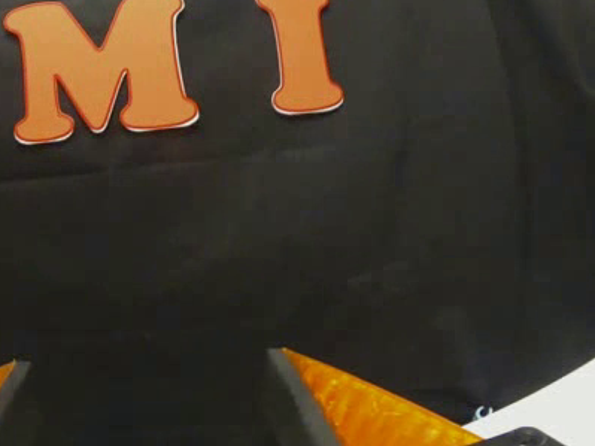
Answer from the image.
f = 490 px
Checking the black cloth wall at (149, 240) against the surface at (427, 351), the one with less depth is the black cloth wall at (149, 240).
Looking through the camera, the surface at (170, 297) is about 105.3 cm away.
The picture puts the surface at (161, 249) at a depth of 102.0 cm.
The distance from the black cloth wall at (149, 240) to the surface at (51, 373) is 47.9 cm.
